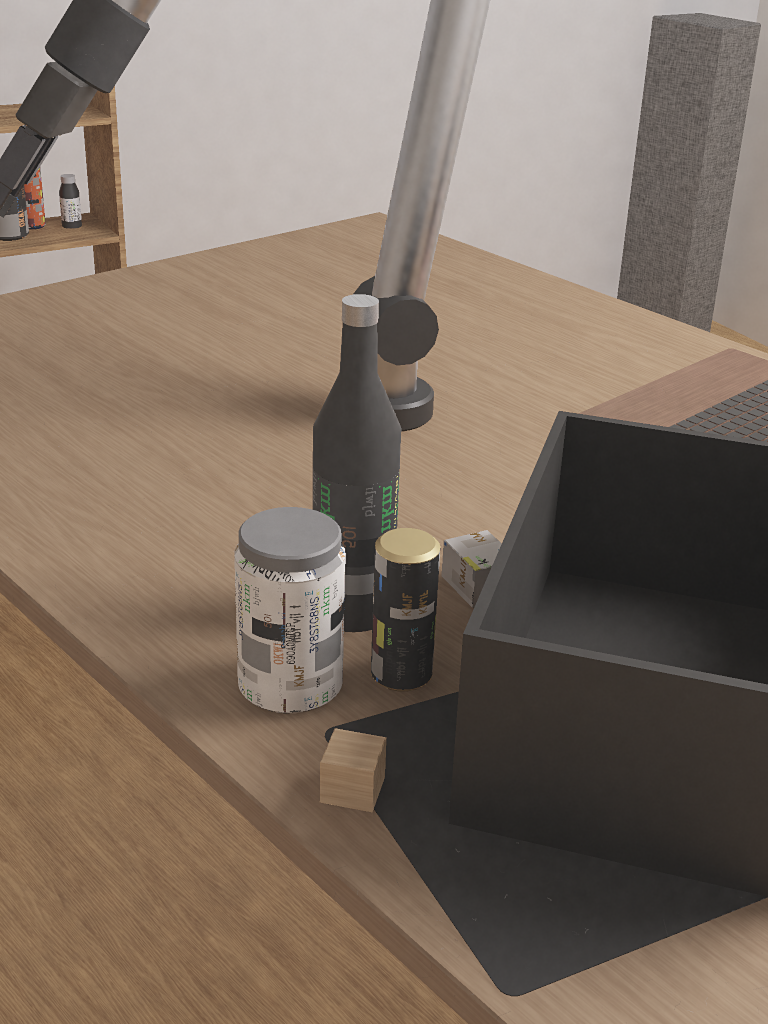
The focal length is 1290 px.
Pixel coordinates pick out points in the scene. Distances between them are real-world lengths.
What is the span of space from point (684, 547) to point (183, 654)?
1.549 ft

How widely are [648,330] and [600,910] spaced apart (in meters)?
1.125

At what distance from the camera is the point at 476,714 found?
902 mm

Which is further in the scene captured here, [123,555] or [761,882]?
[123,555]

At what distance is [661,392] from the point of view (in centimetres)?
163.1

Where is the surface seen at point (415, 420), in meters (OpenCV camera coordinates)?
(0.037, -0.108, 1.532)

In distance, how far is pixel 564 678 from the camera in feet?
2.843

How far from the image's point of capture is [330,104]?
3468mm

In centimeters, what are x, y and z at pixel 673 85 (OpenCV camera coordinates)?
(86.8, -127.8, 388.1)

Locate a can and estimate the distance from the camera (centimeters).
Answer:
[404,608], 104.9 centimeters

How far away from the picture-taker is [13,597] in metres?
1.233

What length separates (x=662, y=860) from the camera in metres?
0.915

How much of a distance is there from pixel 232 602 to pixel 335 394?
24.2 centimetres

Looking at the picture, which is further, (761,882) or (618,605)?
(618,605)

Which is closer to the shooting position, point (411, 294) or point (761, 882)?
point (761, 882)

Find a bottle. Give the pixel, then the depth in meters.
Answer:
(358, 457), 1.083 meters

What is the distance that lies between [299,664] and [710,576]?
1.382ft

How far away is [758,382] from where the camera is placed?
166.9 cm

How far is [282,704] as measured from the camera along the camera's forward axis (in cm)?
105.3
